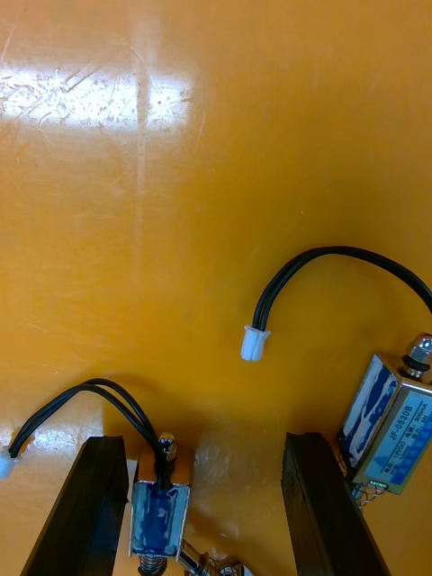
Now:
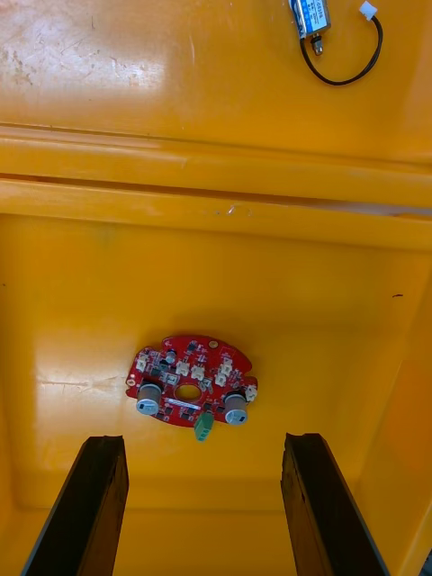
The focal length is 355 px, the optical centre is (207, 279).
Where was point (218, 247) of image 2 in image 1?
out of view
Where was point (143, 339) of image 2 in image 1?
out of view
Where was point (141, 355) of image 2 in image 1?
out of view
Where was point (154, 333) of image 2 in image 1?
out of view
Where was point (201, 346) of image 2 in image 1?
out of view
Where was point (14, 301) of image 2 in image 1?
out of view
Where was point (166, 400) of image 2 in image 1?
out of view
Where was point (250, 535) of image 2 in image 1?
out of view
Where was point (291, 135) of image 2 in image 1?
out of view
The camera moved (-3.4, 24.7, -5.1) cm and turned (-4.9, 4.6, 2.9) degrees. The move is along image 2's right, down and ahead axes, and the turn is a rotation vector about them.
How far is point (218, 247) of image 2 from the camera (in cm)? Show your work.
Match in image 1: out of view, so can't triangulate
Depth by eye ≈ 22.6 cm
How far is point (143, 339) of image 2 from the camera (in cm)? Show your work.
Match in image 1: out of view, so can't triangulate
Depth by eye ≈ 24.7 cm
